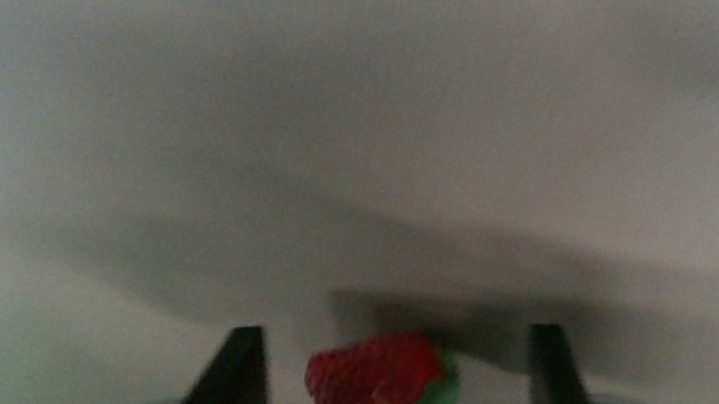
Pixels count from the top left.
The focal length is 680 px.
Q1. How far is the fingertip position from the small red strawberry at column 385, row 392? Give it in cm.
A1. 2.1 cm.

